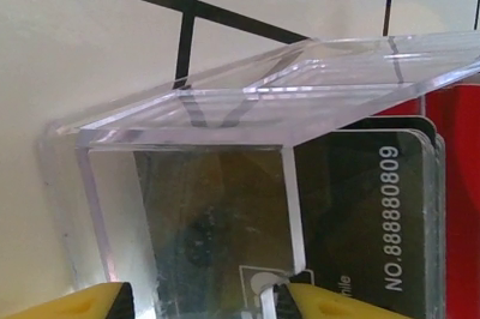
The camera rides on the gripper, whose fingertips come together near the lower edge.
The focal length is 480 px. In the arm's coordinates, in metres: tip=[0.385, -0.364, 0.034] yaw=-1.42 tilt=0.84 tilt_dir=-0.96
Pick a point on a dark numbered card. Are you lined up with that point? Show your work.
Dark numbered card: at (381, 215)
Going straight down, the gripper lands at: (130, 269)
Offset right in the image ≈ 0.014 m
Offset up in the image ≈ 0.022 m
Image right, in the arm's axes = (cos(yaw), sin(yaw)) = (cos(-1.42), sin(-1.42)) = (0.150, -0.989)
Image up, in the arm's axes = (-sin(yaw), cos(yaw)) = (0.989, 0.150)
Move = offset right * image right + offset up * image up = 0.014 * (0.150, -0.989) + 0.022 * (0.989, 0.150) = (0.024, -0.011) m
Target = tip + move = (0.385, -0.364) + (0.024, -0.011) = (0.409, -0.375) m
Length of the move = sqrt(0.024^2 + (-0.011)^2) = 0.026 m
Lined up (within 0.02 m)? 0.026 >= 0.02, so no
